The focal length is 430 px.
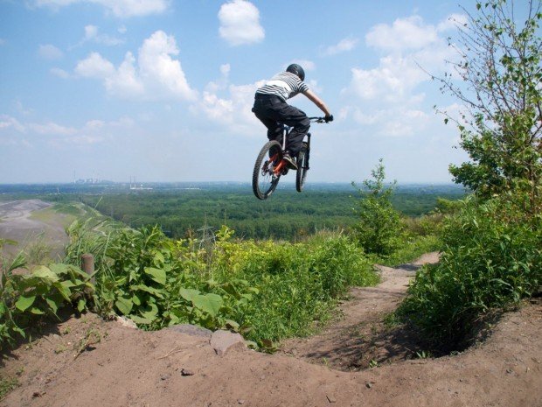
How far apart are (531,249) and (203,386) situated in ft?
9.17

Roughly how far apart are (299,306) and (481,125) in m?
3.31

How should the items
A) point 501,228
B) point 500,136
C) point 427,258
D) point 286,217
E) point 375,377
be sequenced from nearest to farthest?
point 375,377 < point 501,228 < point 500,136 < point 427,258 < point 286,217

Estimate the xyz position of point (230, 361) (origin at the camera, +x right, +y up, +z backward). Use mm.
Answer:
(-294, -1142, -3076)

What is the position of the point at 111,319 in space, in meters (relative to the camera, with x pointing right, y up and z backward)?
(-1.37, -0.99, -3.67)

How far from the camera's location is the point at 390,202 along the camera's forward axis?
12.2m

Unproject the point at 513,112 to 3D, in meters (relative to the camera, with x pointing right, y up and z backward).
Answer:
(2.69, 1.01, -4.73)

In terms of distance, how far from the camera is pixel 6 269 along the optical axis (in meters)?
3.38

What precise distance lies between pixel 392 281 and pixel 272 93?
472 centimetres

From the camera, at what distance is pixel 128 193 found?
9.59 metres

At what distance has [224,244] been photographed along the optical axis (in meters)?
7.28

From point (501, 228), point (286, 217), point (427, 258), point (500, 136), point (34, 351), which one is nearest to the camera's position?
point (34, 351)

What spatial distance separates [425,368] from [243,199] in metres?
19.9

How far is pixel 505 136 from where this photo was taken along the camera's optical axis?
4723mm

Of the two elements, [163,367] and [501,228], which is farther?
[501,228]

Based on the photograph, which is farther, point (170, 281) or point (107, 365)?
point (170, 281)

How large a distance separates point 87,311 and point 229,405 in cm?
168

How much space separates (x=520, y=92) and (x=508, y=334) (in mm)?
2868

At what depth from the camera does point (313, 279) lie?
22.4 ft

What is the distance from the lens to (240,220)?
14.2 metres

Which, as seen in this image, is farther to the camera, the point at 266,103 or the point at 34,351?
the point at 266,103

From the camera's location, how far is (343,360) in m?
4.21

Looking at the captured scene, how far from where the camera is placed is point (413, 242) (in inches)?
560
